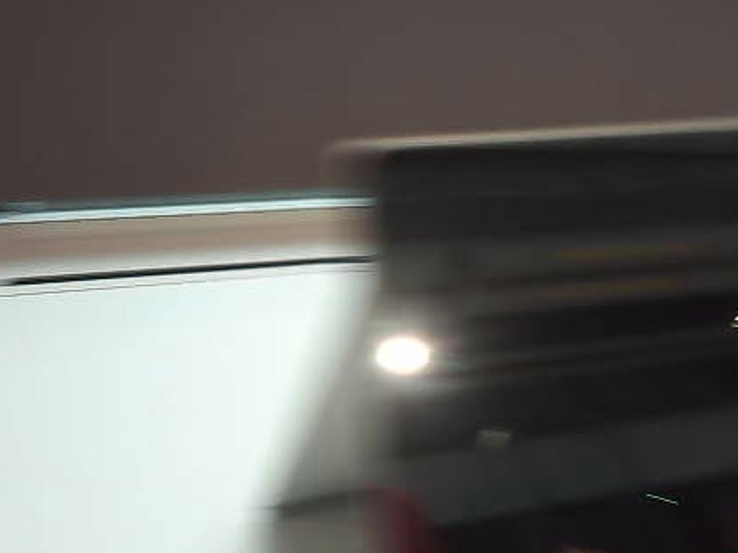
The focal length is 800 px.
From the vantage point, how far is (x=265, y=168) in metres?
0.76

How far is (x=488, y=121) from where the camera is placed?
0.78 meters

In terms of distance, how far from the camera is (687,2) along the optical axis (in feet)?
2.49

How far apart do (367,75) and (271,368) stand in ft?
1.15

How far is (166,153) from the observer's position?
730mm

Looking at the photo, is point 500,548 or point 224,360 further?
point 224,360

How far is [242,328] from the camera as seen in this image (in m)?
0.53

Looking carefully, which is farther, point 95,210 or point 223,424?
point 95,210

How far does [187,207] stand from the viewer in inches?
29.60

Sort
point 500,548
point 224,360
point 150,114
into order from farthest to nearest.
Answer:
point 150,114 > point 224,360 > point 500,548

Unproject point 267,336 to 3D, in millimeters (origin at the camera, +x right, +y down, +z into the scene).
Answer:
(-66, 39, 521)

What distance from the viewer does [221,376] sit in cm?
47.7

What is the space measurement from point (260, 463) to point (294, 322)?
0.15m

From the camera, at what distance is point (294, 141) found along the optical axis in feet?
2.46

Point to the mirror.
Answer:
(646, 297)

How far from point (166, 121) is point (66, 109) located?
0.261 feet

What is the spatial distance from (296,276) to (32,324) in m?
0.18

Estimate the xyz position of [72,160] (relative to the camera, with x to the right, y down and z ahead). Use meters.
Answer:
(-0.256, -0.099, 0.714)
